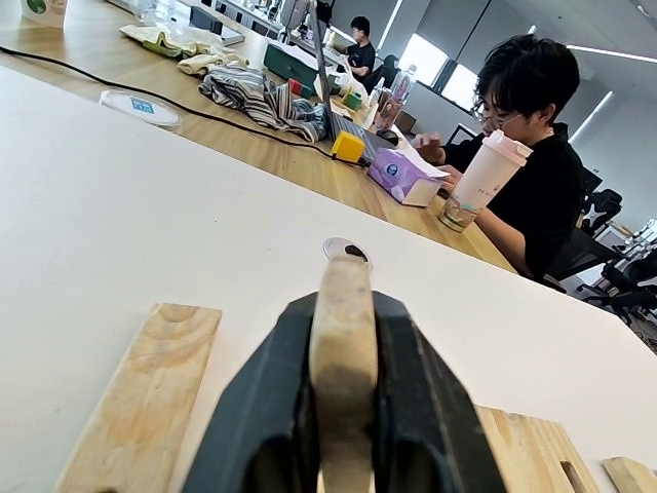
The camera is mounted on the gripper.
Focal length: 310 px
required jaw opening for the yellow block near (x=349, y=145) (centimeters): 6.5
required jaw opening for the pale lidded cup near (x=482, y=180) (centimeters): 7.3
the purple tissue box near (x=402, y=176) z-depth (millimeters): 618
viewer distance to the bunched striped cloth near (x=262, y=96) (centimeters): 60.7
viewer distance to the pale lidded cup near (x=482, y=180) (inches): 23.0
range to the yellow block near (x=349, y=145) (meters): 0.649
